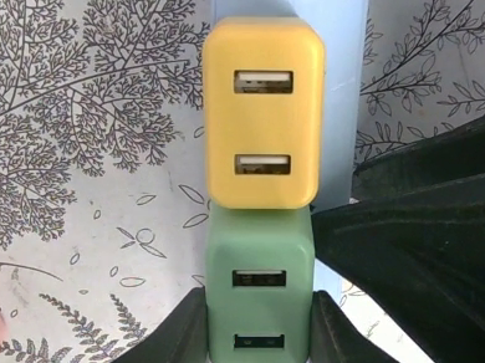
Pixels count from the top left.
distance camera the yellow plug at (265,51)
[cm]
10.9 cm
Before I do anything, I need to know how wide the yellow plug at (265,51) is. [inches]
1.0 in
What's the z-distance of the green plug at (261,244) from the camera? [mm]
121 mm
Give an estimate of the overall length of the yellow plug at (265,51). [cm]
4.0 cm
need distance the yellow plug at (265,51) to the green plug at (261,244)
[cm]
4.1 cm
